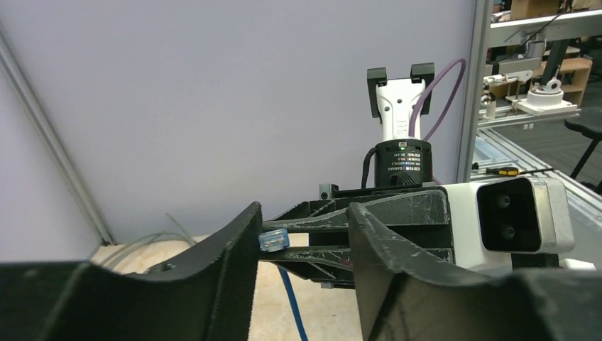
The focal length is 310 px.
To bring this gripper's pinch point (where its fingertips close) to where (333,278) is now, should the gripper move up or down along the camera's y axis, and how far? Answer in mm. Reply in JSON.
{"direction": "down", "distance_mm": 55}

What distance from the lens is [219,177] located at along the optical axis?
81.4cm

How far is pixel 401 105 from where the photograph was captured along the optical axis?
15.91 inches

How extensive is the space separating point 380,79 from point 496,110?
1.05 m

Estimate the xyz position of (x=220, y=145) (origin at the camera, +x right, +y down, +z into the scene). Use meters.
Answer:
(-0.216, -0.062, 0.774)

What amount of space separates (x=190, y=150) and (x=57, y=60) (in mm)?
341

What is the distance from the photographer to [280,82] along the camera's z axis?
0.71m

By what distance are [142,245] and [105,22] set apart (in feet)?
1.80

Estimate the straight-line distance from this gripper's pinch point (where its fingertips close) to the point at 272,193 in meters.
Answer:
0.70

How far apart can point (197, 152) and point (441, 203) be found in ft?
2.29

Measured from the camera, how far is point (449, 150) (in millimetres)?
794

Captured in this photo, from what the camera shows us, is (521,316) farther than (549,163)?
No

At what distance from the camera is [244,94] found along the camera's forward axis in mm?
717

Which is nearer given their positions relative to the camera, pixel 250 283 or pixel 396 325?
pixel 396 325

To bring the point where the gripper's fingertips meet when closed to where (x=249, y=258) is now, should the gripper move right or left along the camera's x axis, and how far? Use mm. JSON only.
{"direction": "left", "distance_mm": 20}

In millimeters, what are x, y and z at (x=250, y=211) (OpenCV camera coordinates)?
(-23, 17, 129)

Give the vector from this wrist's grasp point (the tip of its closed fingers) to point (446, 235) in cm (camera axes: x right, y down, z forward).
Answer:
(8.4, 2.0, 3.4)

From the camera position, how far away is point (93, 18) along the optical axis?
2.095 feet

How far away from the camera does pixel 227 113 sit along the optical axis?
73.7 cm

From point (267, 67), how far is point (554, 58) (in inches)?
41.48

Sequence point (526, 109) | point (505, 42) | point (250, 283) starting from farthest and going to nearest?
point (526, 109), point (505, 42), point (250, 283)

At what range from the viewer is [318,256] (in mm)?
171

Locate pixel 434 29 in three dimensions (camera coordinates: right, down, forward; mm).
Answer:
(280, -306, 660)

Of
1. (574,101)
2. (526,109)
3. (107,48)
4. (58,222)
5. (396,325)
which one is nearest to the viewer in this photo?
(396,325)

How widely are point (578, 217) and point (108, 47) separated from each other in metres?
1.12

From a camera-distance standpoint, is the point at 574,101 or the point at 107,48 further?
the point at 574,101

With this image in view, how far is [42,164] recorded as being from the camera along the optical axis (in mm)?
729
